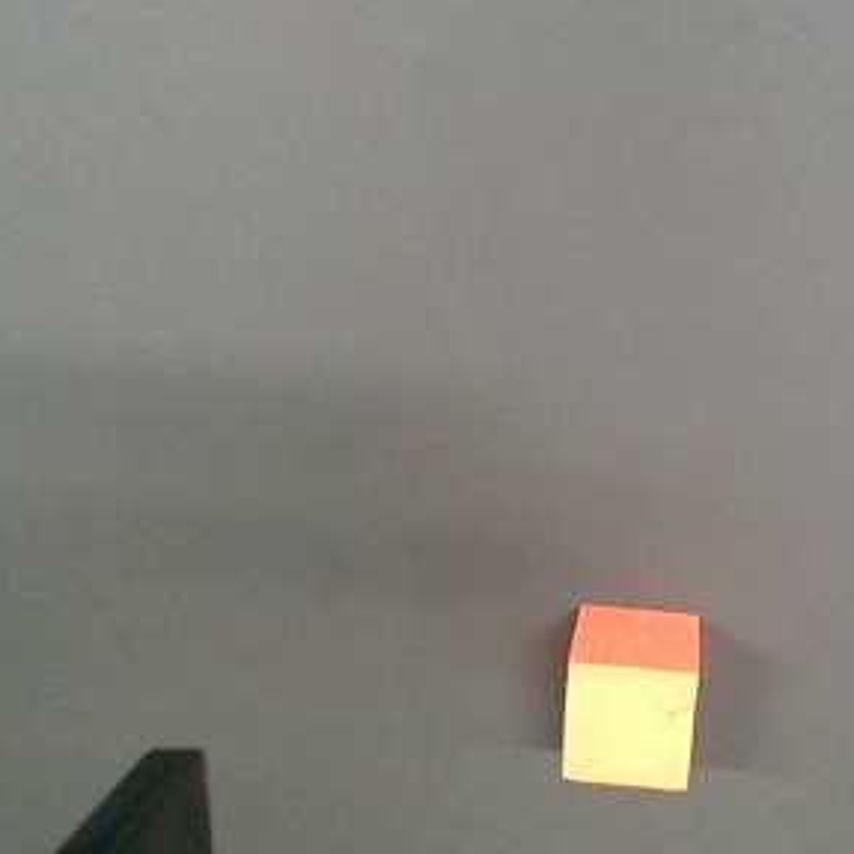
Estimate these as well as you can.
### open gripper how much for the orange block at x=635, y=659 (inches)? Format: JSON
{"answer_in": 2}

